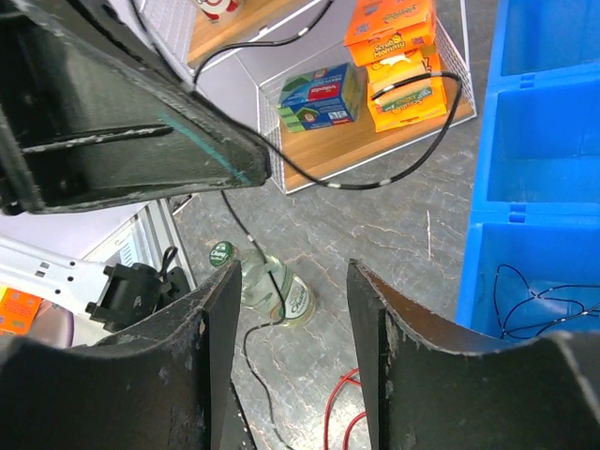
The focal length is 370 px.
Is the surface at 131,129 in front of the surface at 300,63, as seen from the camera?
Yes
Could you estimate how far the surface at 412,288 is from the camera?
42.3 cm
How far away from the viewer does the surface at 313,306 sit?
45.3 cm
Quick one: depth of the surface at 343,79?
54.8 cm
What's the distance from my viewpoint to the surface at 381,418?
9.1 cm
